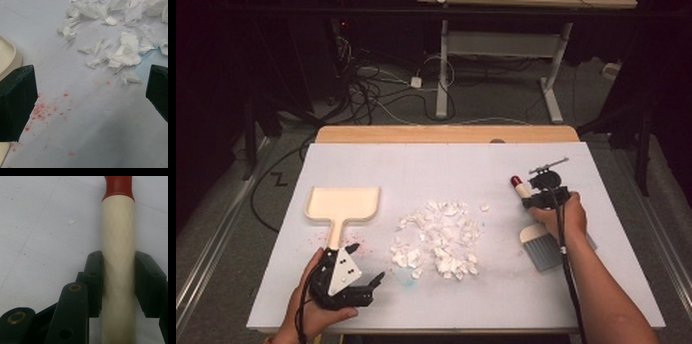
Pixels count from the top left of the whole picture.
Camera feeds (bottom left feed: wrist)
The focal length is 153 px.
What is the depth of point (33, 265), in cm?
11.1
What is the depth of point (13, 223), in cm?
11.8
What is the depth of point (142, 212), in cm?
12.3
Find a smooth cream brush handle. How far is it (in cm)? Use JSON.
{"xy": [118, 246], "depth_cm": 8.7}
